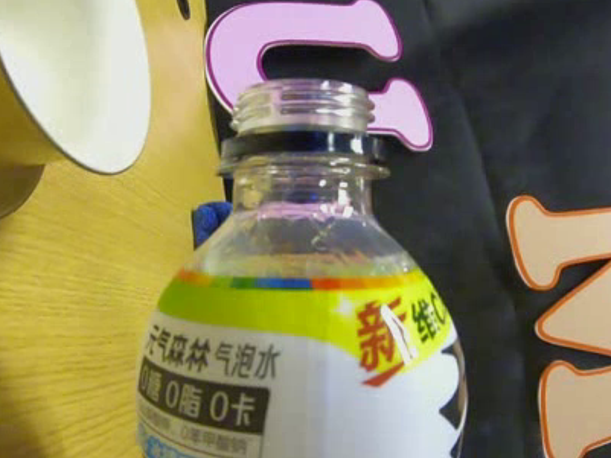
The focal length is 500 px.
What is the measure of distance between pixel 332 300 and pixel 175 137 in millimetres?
450

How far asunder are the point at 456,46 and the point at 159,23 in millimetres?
456

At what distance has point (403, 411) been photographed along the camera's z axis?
0.063 meters

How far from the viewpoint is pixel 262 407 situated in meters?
0.061

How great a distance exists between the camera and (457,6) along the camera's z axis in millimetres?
735

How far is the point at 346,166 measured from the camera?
85 millimetres

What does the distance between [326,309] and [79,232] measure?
0.729 feet

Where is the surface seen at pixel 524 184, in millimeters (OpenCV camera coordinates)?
(300, -79, 629)

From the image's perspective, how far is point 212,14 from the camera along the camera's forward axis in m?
0.744

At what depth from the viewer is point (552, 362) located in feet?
1.808

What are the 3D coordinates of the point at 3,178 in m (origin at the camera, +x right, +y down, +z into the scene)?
(-0.114, -0.027, 0.162)

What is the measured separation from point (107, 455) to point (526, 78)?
765 millimetres

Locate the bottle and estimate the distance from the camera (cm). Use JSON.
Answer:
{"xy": [307, 407], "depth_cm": 6.0}

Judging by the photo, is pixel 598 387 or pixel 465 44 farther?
pixel 465 44

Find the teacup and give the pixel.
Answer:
(17,57)

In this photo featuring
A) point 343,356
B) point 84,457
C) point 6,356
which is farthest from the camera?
point 84,457

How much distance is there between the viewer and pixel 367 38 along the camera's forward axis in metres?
0.715

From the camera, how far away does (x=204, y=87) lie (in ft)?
2.151
